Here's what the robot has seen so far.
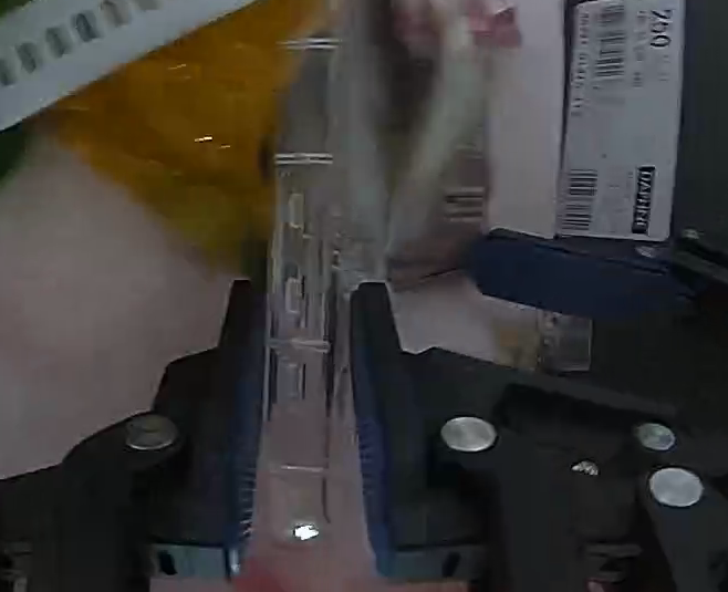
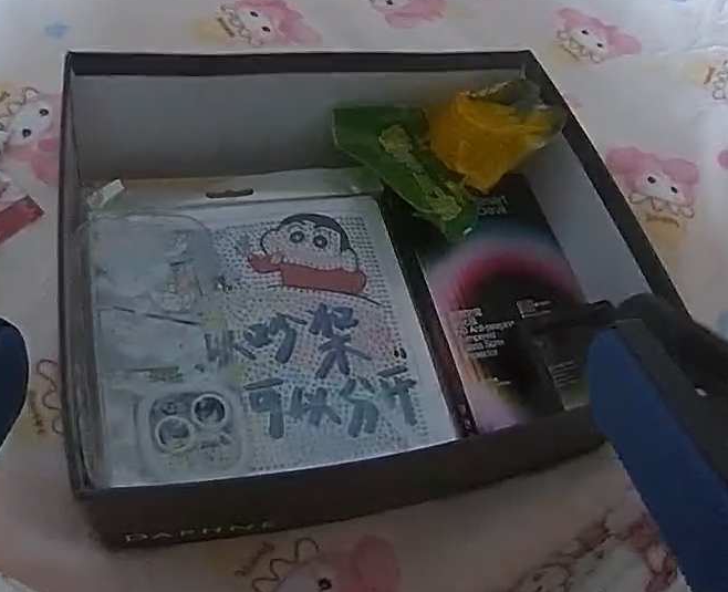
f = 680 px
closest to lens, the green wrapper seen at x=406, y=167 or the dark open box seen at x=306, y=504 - The dark open box
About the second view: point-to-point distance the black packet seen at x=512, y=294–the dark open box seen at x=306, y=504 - 7 inches
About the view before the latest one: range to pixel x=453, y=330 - 7 inches
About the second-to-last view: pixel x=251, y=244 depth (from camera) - 5 inches
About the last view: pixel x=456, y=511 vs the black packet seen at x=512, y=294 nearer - Pixel x=456, y=511
